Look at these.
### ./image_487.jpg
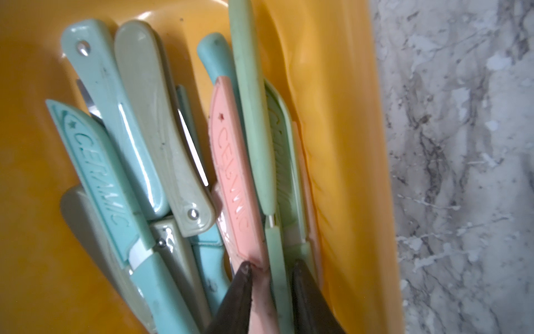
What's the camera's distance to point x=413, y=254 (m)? 0.123
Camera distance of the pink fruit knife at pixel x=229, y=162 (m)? 0.087
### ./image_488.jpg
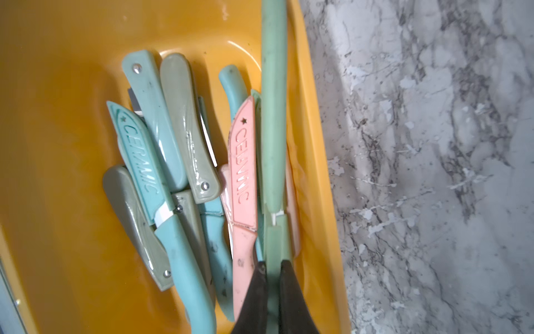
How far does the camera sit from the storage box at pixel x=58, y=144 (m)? 0.114
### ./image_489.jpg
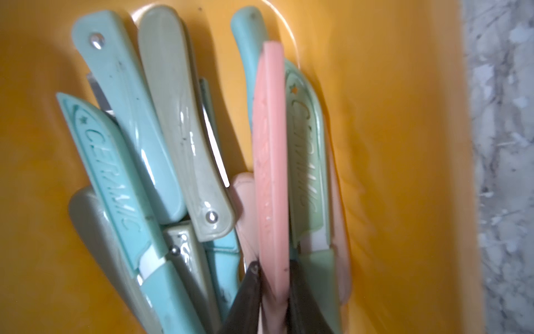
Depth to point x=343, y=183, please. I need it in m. 0.096
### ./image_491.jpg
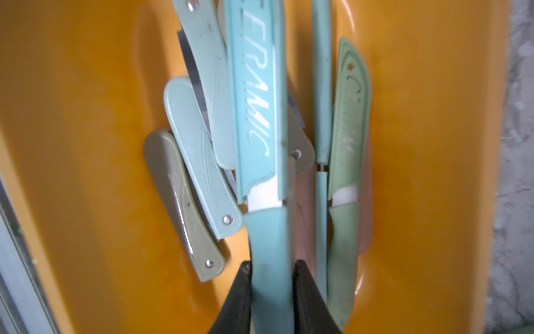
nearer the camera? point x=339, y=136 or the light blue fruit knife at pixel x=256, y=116 light blue fruit knife at pixel x=256, y=116
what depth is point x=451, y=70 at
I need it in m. 0.078
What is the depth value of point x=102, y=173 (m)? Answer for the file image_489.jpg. 0.087
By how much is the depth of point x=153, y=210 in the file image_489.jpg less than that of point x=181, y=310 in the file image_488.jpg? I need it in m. 0.066
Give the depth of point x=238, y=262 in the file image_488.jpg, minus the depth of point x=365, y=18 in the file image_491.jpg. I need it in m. 0.026
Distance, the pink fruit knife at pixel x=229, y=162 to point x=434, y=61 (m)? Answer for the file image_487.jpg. 0.121
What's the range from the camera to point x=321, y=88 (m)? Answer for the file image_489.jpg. 0.093
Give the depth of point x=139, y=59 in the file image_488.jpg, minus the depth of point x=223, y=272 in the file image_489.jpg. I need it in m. 0.028
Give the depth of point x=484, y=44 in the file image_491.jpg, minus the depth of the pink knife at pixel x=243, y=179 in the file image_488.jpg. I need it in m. -0.059
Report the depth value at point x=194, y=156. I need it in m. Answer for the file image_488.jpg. 0.132
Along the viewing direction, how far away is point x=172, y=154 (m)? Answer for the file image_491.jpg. 0.113
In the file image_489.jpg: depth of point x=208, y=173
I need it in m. 0.086
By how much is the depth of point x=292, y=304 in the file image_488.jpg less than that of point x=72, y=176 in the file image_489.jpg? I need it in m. 0.030
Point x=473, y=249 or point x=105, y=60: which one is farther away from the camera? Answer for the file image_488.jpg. point x=473, y=249
